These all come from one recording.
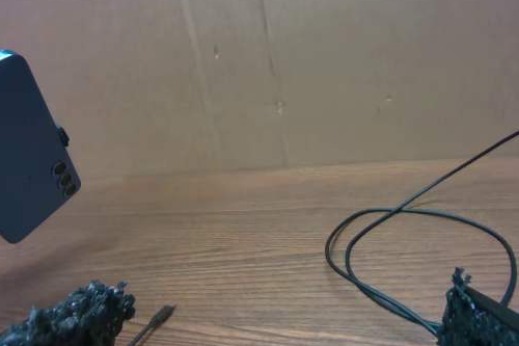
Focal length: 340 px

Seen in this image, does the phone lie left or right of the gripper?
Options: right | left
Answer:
left
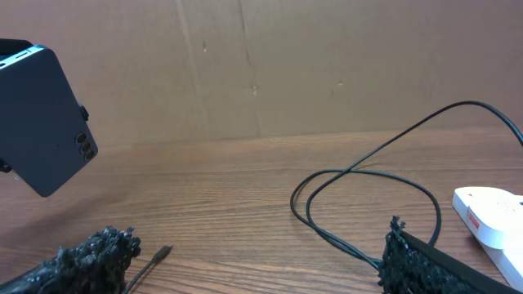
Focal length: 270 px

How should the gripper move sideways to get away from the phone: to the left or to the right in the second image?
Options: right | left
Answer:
right
